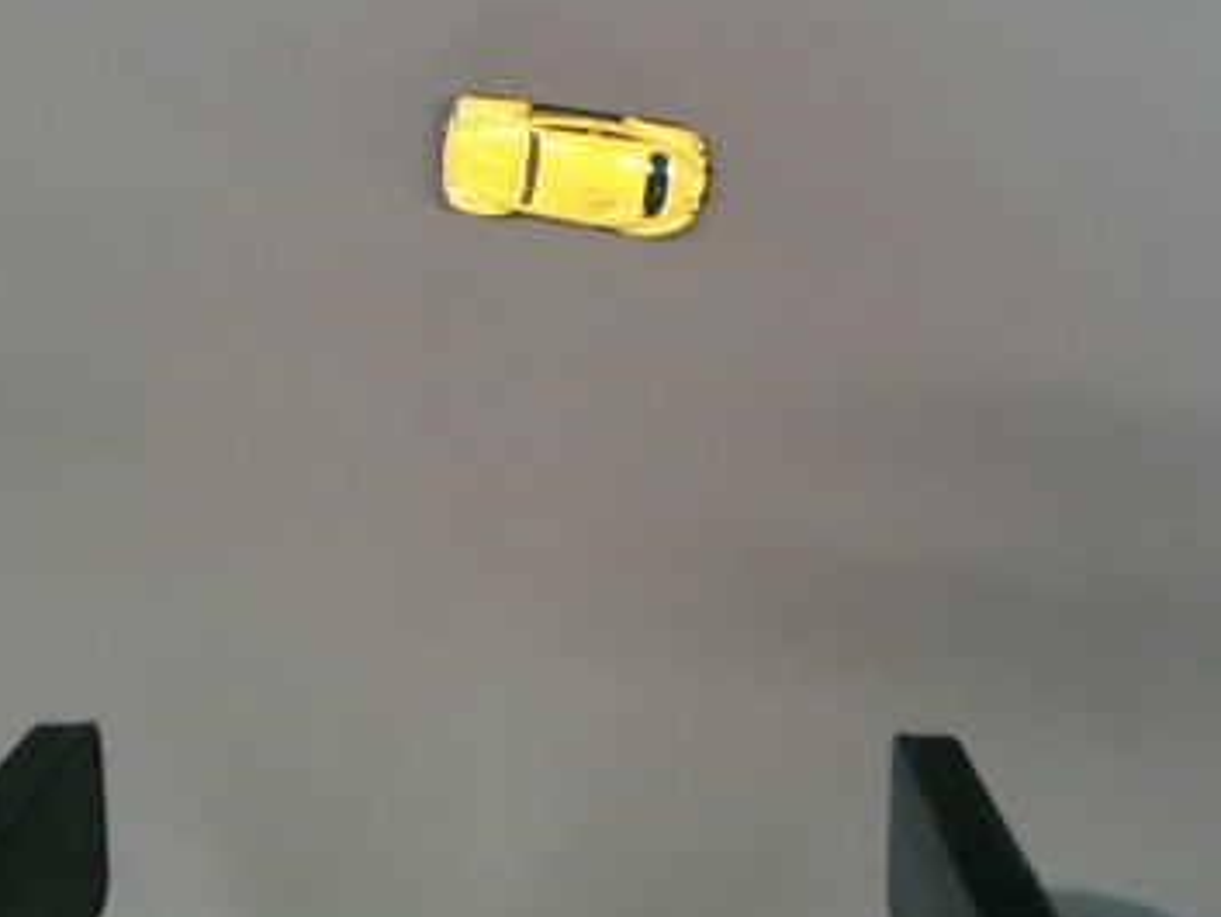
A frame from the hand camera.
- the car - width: 4.5 cm
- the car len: 10.8 cm
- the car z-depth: 52.3 cm
